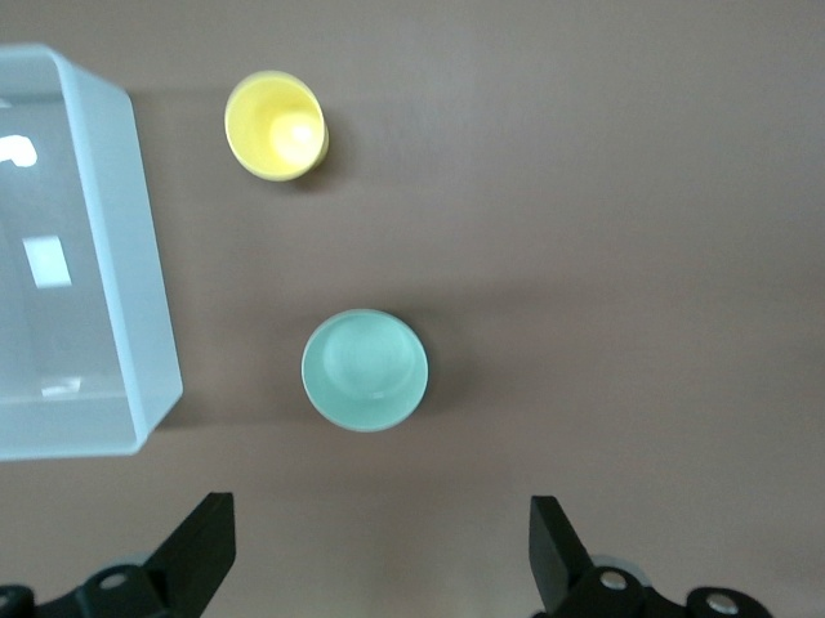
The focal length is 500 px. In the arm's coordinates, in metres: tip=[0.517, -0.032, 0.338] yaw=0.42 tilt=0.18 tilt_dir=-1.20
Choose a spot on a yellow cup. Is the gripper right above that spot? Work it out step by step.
Yellow cup: at (273, 119)
Spot straight below the gripper: (408, 284)
Error right in the picture ≈ -0.118 m
Error up in the picture ≈ 0.159 m
Picture right, in the arm's axes = (cos(yaw), sin(yaw)) = (cos(0.42), sin(0.42)) = (0.913, 0.408)
Picture up, in the arm's axes = (-sin(yaw), cos(yaw)) = (-0.408, 0.913)
Move = error right · picture right + error up · picture up = -0.118 · (0.913, 0.408) + 0.159 · (-0.408, 0.913) = (-0.173, 0.097) m
Target = tip + move = (0.517, -0.032) + (-0.173, 0.097) = (0.344, 0.065) m
Distance to move = √((-0.173)² + 0.097²) = 0.198 m
Lined up (within 0.02 m)? 0.198 ≥ 0.02, so no
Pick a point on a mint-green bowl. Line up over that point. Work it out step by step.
Mint-green bowl: at (365, 370)
Spot straight below the gripper: (408, 284)
Error right in the picture ≈ -0.048 m
Error up in the picture ≈ -0.090 m
Picture right, in the arm's axes = (cos(yaw), sin(yaw)) = (cos(0.42), sin(0.42)) = (0.913, 0.408)
Picture up, in the arm's axes = (-sin(yaw), cos(yaw)) = (-0.408, 0.913)
Move = error right · picture right + error up · picture up = -0.048 · (0.913, 0.408) + (-0.090) · (-0.408, 0.913) = (-0.007, -0.102) m
Target = tip + move = (0.517, -0.032) + (-0.007, -0.102) = (0.510, -0.134) m
Distance to move = √((-0.007)² + (-0.102)²) = 0.102 m
Lined up already (within 0.02 m)? 0.102 ≥ 0.02, so no
